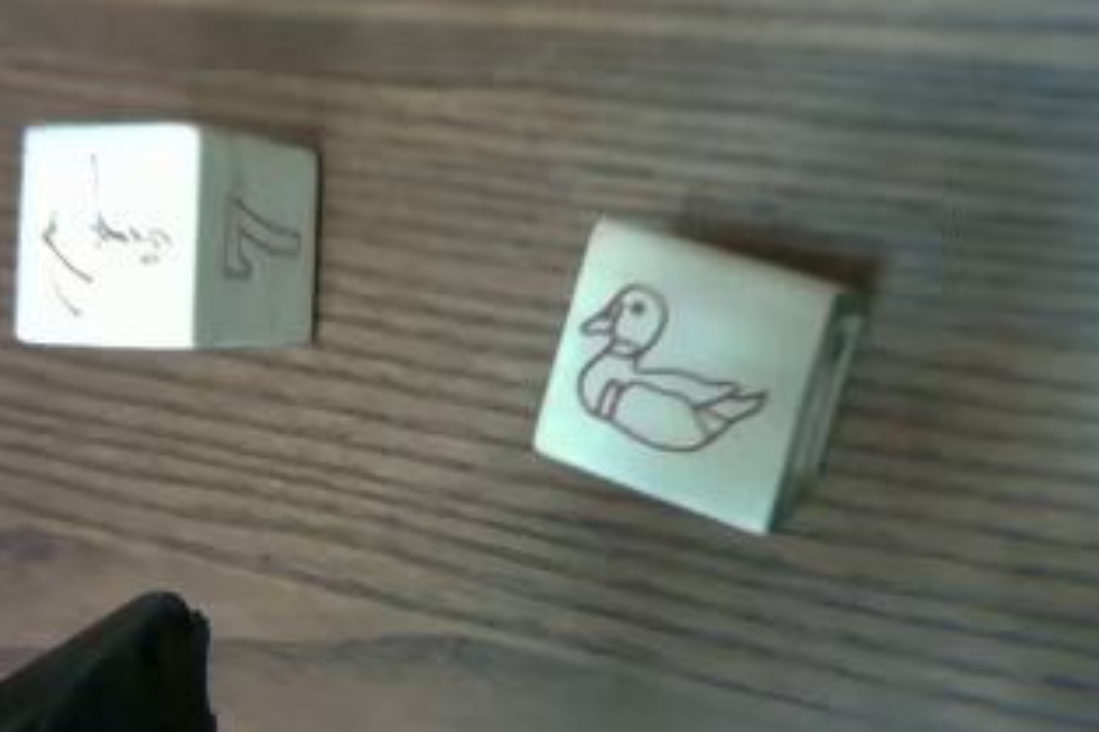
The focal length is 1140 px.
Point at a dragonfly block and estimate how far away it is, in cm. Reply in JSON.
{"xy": [169, 215], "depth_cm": 15.3}
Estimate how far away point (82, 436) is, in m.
0.192
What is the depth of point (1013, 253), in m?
0.152
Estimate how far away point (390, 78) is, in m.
0.179
